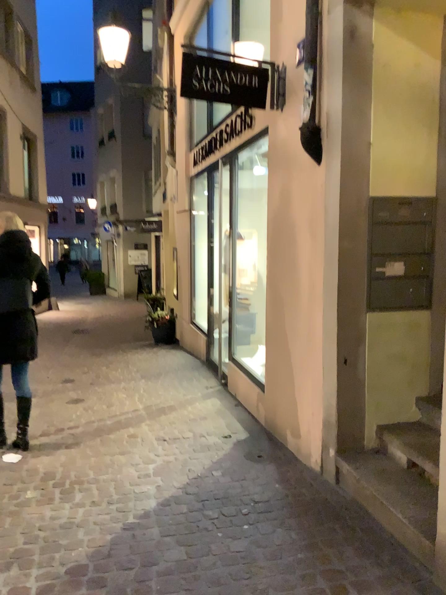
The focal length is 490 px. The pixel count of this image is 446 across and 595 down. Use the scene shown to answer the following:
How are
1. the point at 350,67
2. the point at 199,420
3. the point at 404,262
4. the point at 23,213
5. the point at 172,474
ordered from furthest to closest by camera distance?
the point at 199,420
the point at 23,213
the point at 172,474
the point at 404,262
the point at 350,67

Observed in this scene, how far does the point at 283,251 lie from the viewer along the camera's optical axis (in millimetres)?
3430

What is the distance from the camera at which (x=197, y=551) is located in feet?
7.59

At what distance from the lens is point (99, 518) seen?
2.65 m

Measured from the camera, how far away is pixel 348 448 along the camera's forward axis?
2961mm

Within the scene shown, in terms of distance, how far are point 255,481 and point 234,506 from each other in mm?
345

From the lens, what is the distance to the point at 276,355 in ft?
11.8

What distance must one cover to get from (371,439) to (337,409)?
0.95 ft

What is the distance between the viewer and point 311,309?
3.22 metres

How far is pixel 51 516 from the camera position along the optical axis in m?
2.69

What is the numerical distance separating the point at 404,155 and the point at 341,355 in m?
1.21

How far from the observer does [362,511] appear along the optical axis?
2615mm

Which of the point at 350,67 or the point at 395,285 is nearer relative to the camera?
the point at 350,67

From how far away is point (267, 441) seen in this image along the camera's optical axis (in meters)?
3.72

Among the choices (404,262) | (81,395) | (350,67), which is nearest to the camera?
(350,67)

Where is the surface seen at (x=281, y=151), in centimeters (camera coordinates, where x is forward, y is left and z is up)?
(336, -40, 95)

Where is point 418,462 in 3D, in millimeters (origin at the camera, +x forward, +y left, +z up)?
(2564, -1020, -892)

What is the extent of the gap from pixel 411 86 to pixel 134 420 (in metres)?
3.26

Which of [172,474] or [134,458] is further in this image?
[134,458]

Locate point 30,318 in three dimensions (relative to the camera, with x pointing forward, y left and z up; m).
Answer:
(3.62, 1.41, -0.20)

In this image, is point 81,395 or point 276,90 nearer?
point 276,90

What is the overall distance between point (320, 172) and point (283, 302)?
0.98 meters

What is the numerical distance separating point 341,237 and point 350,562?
165 cm
